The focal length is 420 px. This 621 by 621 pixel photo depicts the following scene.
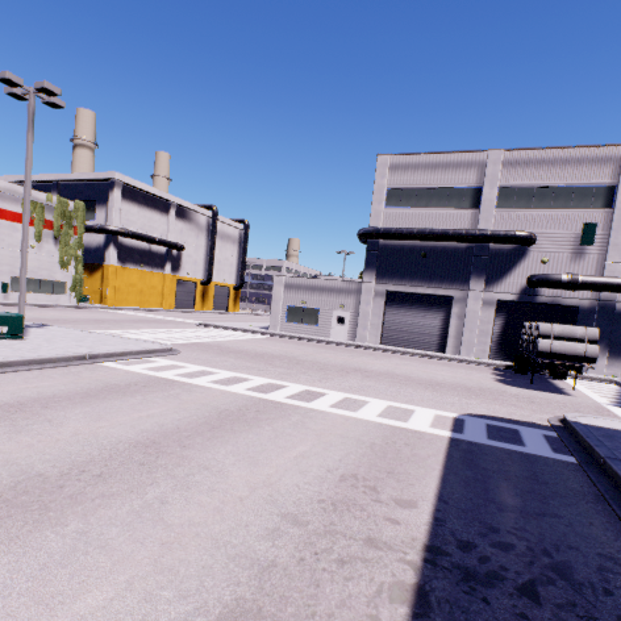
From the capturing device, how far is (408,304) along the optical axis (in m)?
33.8

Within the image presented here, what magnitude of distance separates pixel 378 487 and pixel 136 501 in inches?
147

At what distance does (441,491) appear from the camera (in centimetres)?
689

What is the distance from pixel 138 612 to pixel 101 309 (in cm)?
4731

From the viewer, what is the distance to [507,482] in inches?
303

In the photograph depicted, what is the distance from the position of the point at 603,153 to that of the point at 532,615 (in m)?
33.3

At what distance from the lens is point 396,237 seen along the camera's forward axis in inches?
1301

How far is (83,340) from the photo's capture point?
1817 cm

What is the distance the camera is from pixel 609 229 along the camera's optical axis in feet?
95.6

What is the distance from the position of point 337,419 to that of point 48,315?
29819mm

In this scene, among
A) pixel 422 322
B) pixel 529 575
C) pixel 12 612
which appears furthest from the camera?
pixel 422 322

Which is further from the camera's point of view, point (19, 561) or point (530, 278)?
point (530, 278)

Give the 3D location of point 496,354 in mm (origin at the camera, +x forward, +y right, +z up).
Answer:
(31472, 13588, -3359)

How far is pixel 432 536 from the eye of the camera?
540cm

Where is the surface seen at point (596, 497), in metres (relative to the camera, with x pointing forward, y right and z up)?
(7.44, 5.02, -3.32)

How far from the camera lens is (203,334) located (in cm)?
2945

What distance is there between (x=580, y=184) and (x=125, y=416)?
106 ft

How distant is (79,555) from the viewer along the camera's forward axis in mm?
4073

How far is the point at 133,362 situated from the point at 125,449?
9.18m

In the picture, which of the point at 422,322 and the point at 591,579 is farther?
the point at 422,322

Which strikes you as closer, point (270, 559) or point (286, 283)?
point (270, 559)

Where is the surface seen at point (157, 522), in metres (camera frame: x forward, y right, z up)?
(4.87, -1.88, -2.60)

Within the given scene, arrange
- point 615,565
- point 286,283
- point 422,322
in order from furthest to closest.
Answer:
point 286,283 > point 422,322 > point 615,565
